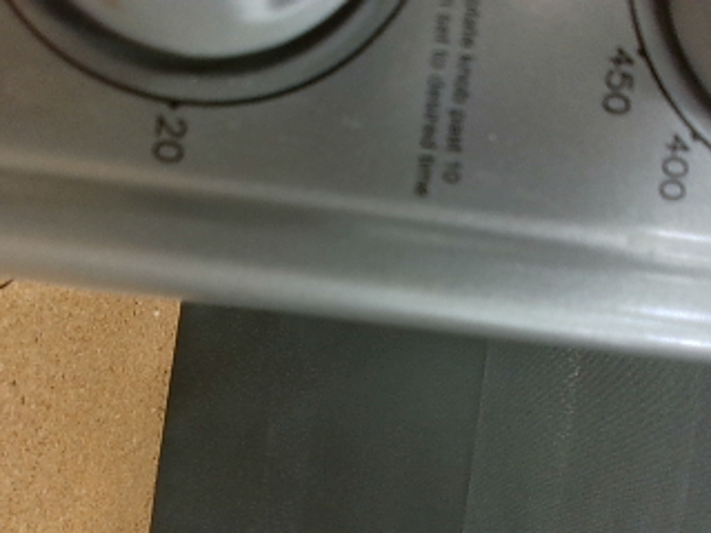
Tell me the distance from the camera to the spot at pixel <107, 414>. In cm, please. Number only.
34.6

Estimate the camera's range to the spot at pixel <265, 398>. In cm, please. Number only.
43.2

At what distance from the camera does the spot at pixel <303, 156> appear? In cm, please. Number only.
6.2

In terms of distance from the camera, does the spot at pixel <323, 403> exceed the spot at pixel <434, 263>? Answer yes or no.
Yes.

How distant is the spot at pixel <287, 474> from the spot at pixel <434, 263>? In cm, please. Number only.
39.3

